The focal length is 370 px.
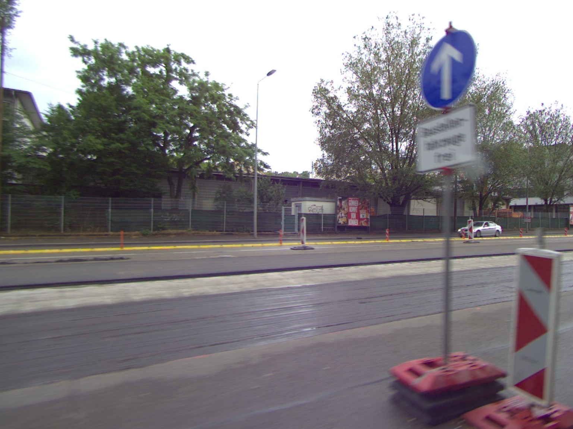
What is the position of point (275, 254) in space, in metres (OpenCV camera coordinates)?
(-0.33, 1.18, 11.34)

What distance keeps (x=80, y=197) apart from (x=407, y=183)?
1162 inches

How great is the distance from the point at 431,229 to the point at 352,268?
30.5m

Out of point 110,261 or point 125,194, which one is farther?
point 125,194

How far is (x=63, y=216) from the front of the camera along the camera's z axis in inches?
903

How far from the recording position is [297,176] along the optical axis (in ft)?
139

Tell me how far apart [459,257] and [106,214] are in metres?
20.7

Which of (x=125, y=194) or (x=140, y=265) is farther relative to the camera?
(x=125, y=194)

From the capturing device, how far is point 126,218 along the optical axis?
2418cm

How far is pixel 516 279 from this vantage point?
8.91ft

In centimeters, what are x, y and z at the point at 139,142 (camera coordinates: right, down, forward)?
(-995, -471, 2550)

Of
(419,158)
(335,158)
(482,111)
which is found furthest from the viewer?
(335,158)

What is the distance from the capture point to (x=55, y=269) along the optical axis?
8240 mm

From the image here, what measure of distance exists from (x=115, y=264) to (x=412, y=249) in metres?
9.75

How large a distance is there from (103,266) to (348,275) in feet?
18.8

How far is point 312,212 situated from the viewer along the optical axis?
102 feet

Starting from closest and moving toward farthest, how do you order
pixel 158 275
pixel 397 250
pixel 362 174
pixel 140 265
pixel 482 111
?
pixel 482 111 → pixel 158 275 → pixel 140 265 → pixel 397 250 → pixel 362 174

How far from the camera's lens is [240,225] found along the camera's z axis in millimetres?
27862

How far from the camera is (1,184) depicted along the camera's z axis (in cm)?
2103

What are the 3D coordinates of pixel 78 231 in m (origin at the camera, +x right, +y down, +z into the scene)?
(-12.60, 1.00, 22.85)

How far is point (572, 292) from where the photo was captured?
276 inches

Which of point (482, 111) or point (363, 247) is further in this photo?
point (363, 247)

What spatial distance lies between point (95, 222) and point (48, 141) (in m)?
6.53
